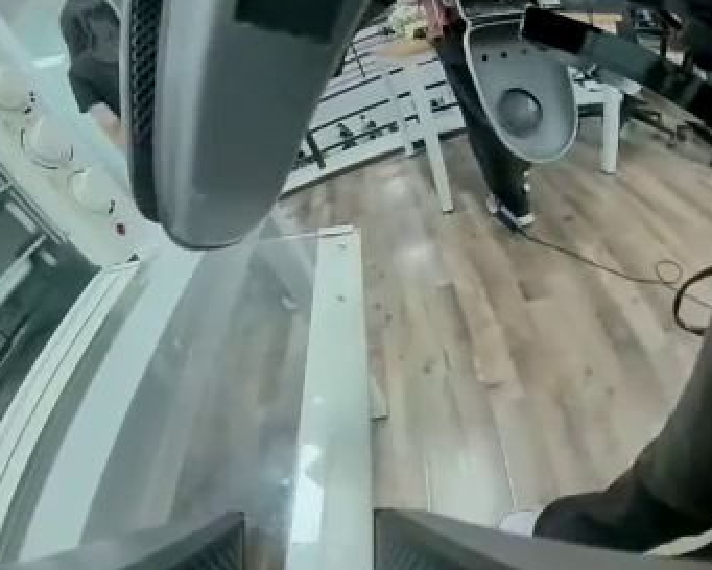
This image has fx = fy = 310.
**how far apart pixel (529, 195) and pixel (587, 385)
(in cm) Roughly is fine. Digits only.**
85

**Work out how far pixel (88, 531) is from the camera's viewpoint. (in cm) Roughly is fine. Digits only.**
9

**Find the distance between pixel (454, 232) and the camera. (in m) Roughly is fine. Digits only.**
1.40

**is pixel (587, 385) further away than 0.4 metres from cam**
yes

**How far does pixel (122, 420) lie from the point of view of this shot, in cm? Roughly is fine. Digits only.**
13

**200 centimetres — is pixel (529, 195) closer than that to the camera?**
yes

